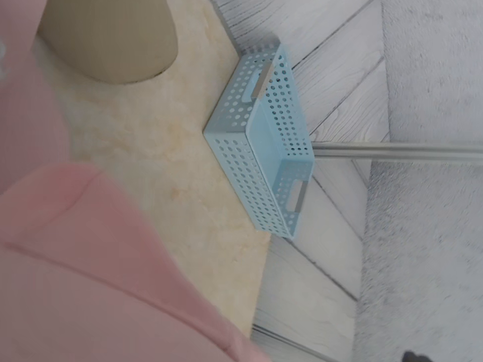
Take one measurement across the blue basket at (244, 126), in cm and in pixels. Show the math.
Real size ≈ 30.5 cm
Edges: (238, 64), (283, 236)
Size in the image = sqrt((283 - 238)^2 + (236 - 64)^2) = 178 px
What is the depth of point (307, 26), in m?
0.537
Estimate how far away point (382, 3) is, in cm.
48.9
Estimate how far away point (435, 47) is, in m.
0.540
